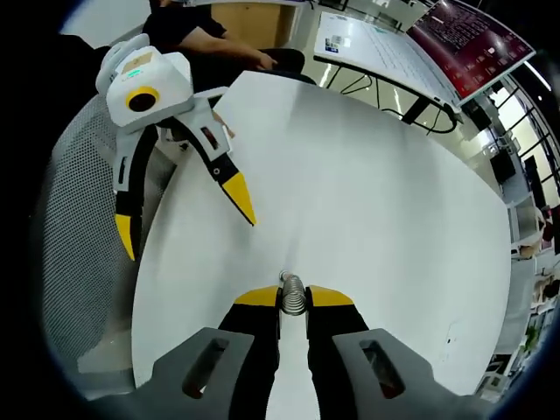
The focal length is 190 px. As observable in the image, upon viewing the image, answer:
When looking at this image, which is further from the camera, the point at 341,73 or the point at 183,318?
the point at 341,73

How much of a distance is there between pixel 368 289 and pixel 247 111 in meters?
0.336

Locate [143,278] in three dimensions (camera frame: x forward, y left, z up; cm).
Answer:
(18.0, 19.1, -9.5)

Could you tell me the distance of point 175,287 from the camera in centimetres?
18.5

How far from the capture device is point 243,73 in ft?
1.072

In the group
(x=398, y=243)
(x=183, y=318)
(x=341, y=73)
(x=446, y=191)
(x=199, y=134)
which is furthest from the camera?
(x=341, y=73)

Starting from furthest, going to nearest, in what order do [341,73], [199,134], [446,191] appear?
[341,73] → [446,191] → [199,134]

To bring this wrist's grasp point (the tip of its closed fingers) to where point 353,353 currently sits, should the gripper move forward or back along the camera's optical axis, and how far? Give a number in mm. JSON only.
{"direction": "back", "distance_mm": 82}

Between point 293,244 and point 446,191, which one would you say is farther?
point 446,191

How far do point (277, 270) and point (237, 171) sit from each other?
0.123 m

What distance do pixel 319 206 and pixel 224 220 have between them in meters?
0.125

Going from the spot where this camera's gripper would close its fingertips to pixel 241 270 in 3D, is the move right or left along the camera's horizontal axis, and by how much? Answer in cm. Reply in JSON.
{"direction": "left", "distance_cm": 5.7}

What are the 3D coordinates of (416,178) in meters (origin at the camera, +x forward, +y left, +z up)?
(0.293, -0.249, 0.058)

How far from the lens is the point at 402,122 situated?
34.5cm

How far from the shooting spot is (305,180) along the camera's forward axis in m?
0.254

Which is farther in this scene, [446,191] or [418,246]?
[446,191]

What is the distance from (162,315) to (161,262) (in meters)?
0.071

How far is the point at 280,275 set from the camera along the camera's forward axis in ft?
0.686

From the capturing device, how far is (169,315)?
17.0 cm

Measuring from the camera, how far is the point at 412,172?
0.295m

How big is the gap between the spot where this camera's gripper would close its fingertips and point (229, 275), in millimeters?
106

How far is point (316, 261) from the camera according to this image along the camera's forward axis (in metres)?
0.220

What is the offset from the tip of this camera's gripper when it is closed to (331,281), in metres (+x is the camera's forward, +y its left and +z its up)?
(0.089, -0.051, -0.030)

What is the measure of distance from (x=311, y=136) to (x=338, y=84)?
1.585m

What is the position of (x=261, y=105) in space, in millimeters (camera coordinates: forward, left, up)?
(294, 46, 183)

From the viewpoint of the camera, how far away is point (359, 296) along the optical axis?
0.693ft

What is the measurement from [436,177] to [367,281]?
28.8 centimetres
